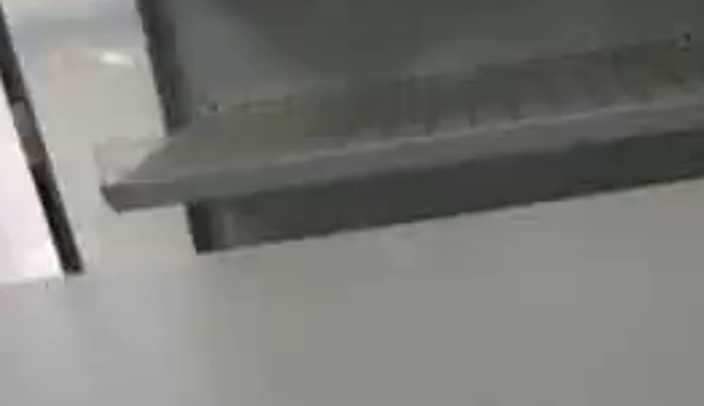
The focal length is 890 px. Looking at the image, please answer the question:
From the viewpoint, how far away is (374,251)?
587 mm

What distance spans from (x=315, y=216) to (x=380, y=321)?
1084 mm

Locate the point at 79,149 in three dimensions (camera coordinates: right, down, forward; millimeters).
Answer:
(-511, -99, 1858)

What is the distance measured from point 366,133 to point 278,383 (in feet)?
2.640

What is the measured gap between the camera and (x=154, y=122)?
1801 millimetres

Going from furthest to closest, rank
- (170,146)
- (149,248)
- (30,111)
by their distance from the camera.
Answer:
(149,248) > (170,146) > (30,111)

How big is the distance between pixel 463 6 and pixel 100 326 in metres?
1.035

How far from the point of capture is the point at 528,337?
1.371ft

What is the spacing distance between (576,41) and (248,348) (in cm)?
111.4

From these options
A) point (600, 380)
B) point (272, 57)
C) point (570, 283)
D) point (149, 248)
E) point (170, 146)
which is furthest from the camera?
point (149, 248)

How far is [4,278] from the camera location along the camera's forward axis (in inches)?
77.86

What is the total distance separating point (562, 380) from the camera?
373 millimetres

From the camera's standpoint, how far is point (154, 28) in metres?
1.537

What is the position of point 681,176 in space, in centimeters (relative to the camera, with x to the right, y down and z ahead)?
(55.6, -4.8, 144.6)

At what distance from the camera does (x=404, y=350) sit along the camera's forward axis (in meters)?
0.434

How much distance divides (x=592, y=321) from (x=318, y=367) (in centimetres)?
13.5

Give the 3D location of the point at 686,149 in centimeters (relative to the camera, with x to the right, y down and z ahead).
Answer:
(55.7, -9.2, 142.5)

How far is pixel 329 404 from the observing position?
0.399 metres

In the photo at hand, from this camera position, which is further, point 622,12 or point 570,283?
point 622,12

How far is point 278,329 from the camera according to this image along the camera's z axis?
49.5 centimetres

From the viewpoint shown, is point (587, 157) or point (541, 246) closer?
point (541, 246)

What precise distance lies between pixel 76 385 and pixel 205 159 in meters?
0.785
